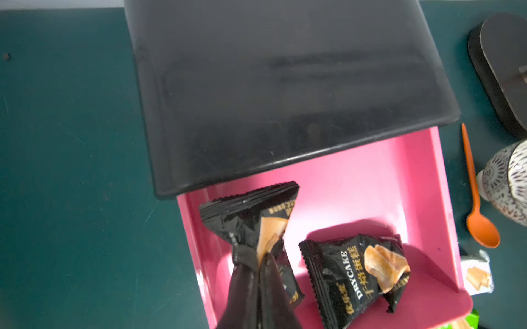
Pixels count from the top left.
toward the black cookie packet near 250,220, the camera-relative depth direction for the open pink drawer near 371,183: closer
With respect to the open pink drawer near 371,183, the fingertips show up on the left side of the frame.
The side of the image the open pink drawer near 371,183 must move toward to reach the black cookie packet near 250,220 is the left.
